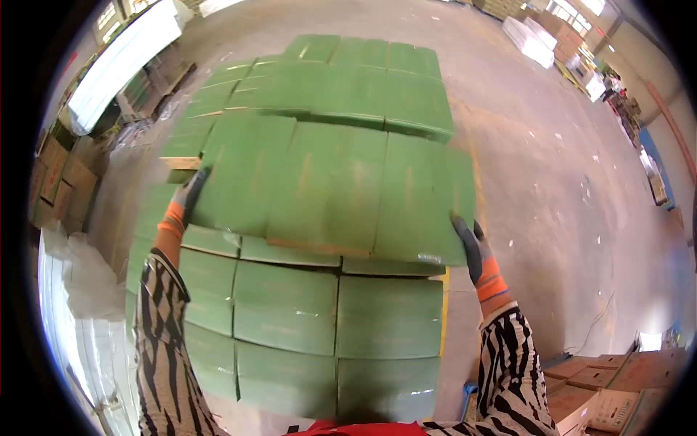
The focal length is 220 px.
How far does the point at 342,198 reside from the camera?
387 millimetres

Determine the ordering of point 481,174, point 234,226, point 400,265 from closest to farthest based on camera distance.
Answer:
point 234,226 → point 400,265 → point 481,174

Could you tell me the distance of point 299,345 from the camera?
429 mm

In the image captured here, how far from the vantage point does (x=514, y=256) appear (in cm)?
146.8

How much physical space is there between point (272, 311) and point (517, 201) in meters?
1.90

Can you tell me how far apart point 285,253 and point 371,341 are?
270 mm

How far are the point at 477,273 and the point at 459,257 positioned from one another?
4.7 cm

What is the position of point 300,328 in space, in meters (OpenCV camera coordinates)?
(-0.156, 0.232, 0.442)

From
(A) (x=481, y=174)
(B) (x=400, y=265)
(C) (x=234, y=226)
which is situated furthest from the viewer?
(A) (x=481, y=174)

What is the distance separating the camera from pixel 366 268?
489mm

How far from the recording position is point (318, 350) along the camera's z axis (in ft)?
1.42

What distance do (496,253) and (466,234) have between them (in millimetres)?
1348

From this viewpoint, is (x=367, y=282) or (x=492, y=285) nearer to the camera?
(x=492, y=285)

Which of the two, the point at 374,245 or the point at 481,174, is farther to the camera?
the point at 481,174

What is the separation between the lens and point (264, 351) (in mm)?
417

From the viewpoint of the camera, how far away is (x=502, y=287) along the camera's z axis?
1.142 ft

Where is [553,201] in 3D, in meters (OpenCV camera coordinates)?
(1.903, -0.232, 1.744)

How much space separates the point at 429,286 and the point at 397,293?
81 mm

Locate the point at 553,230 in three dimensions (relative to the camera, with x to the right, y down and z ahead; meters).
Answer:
(1.727, 0.060, 1.596)

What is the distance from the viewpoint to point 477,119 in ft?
6.20

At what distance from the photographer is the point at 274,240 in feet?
1.18

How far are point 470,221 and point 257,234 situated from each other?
1.314 ft
